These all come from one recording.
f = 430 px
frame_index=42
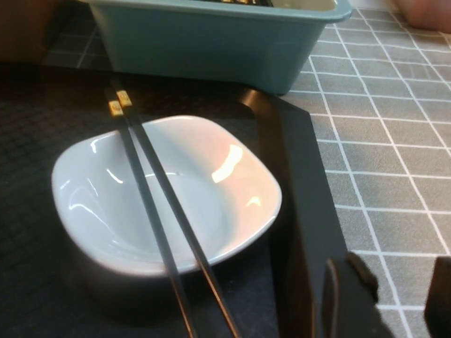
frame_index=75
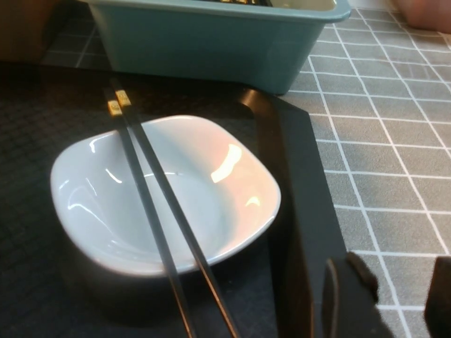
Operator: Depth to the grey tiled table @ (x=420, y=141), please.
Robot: ~0.376 m.
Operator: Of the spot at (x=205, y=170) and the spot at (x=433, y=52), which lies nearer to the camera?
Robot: The spot at (x=205, y=170).
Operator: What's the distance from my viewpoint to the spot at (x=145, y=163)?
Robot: ~0.297 m.
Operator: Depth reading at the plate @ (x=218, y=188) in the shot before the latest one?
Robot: ~0.289 m.
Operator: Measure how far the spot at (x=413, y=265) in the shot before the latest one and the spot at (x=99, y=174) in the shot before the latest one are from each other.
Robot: ~0.212 m.
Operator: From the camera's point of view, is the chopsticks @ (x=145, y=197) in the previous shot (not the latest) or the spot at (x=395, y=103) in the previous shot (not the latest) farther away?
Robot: The spot at (x=395, y=103) in the previous shot (not the latest).
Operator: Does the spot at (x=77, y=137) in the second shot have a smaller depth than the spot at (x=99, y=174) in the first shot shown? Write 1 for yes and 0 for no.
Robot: 0
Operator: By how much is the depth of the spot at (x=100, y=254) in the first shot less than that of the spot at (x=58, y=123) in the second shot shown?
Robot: 0.127 m.
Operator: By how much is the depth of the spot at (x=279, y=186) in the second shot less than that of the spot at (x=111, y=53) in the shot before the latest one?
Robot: 0.089 m.
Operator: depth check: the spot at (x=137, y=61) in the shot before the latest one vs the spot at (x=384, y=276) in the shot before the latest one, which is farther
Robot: The spot at (x=137, y=61) in the shot before the latest one.
